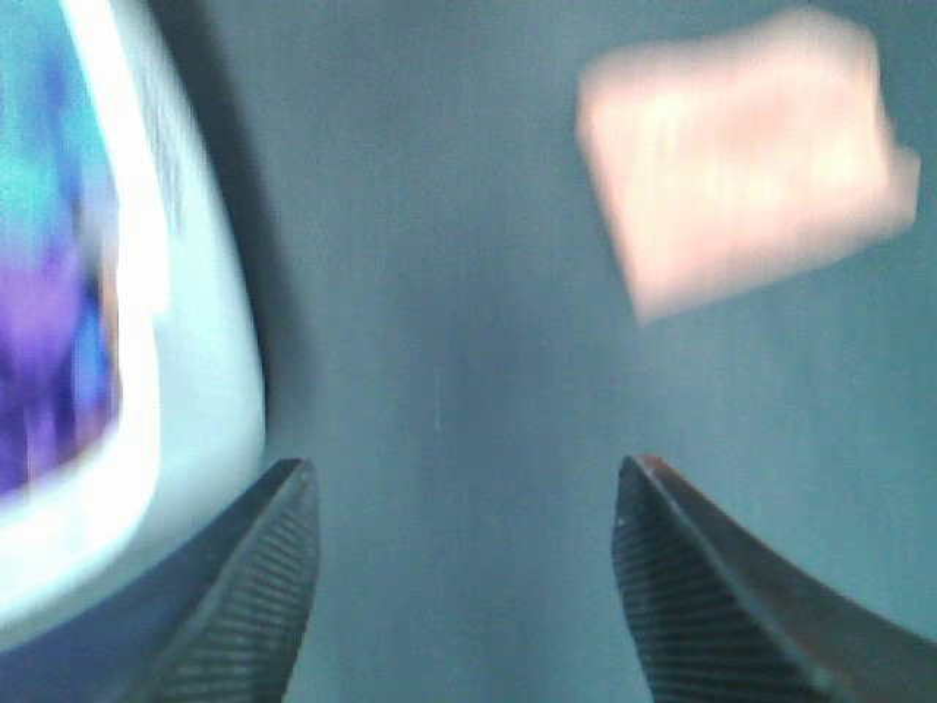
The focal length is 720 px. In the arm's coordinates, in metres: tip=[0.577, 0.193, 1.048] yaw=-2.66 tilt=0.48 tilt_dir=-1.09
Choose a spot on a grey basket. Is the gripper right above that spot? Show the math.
Grey basket: at (191, 366)
Where the gripper would land: (453, 434)
Error right in the image: about -0.113 m
Error up in the image: about 0.032 m
Image right, in the arm's axes = (cos(yaw), sin(yaw)) = (cos(-2.66), sin(-2.66)) = (-0.886, -0.463)
Image up, in the arm's axes = (-sin(yaw), cos(yaw)) = (0.463, -0.886)
Move = error right * image right + error up * image up = -0.113 * (-0.886, -0.463) + 0.032 * (0.463, -0.886) = (0.115, 0.024) m
New position = tip + move = (0.577, 0.193) + (0.115, 0.024) = (0.692, 0.217) m
Distance to move = sqrt(0.115^2 + 0.024^2) = 0.117 m
Lined up (within 0.02 m)? 0.117 >= 0.02, so no
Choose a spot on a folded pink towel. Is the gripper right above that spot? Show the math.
Folded pink towel: at (740, 154)
Where the gripper would land: (453, 434)
Error right in the image: about 0.178 m
Error up in the image: about 0.177 m
Image right, in the arm's axes = (cos(yaw), sin(yaw)) = (cos(-2.66), sin(-2.66)) = (-0.886, -0.463)
Image up, in the arm's axes = (-sin(yaw), cos(yaw)) = (0.463, -0.886)
Move = error right * image right + error up * image up = 0.178 * (-0.886, -0.463) + 0.177 * (0.463, -0.886) = (-0.076, -0.239) m
New position = tip + move = (0.577, 0.193) + (-0.076, -0.239) = (0.501, -0.046) m
Distance to move = sqrt((-0.076)^2 + (-0.239)^2) = 0.251 m
Lined up (within 0.02 m)? 0.251 >= 0.02, so no
